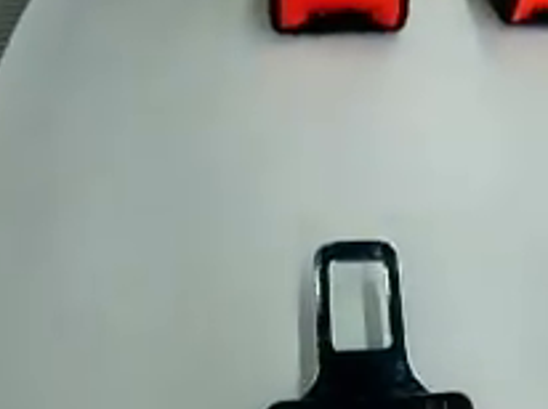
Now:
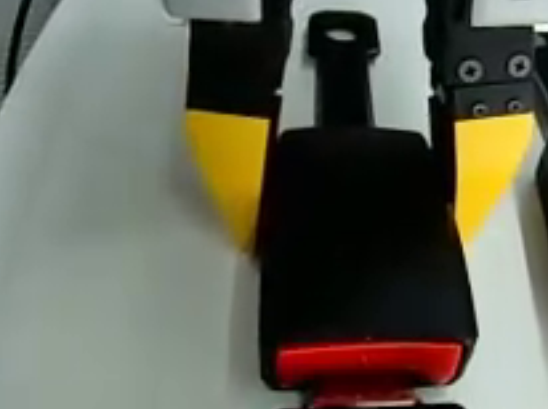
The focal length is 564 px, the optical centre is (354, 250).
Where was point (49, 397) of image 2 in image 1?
[114, 61]
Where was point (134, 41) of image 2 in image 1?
out of view
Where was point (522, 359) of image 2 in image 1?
[447, 20]
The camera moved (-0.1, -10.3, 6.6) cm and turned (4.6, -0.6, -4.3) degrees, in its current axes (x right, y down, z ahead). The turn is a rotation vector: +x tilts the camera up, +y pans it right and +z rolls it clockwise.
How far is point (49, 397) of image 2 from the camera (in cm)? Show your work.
Match in image 1: (114, 61)
Lens distortion: too large to triangulate
Depth by eye ~ 13.3 cm
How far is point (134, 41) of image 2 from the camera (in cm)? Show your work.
Match in image 1: out of view, so can't triangulate
Depth by eye ~ 21.1 cm
